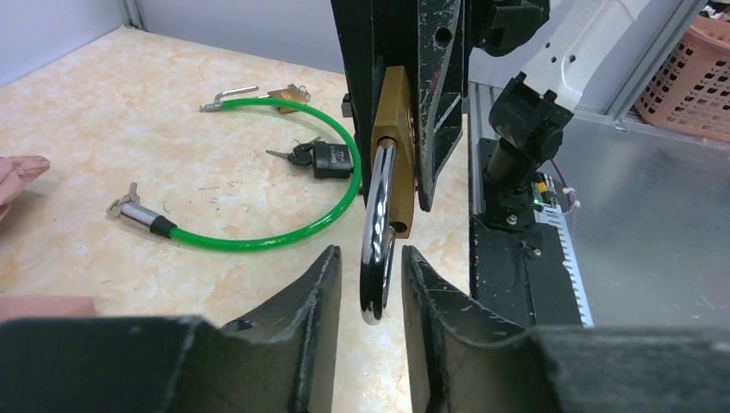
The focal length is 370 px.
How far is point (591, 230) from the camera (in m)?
0.504
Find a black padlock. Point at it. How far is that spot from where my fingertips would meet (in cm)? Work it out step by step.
Where the fingertips would meet: pixel (371, 254), depth ≈ 14.9 cm
Black padlock: pixel (333, 161), depth ≈ 49.6 cm
Ahead = object depth - fingertip depth = 49.6 - 14.9 = 34.7 cm
Right of the fingertips ≈ -5.0 cm
Down from the fingertips ≈ -7.9 cm
Straight-line distance = √(ahead² + right² + down²) = √(34.7² + (-5.0)² + (-7.9)²) = 35.9 cm
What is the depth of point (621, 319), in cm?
40.7
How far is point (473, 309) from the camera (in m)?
0.084
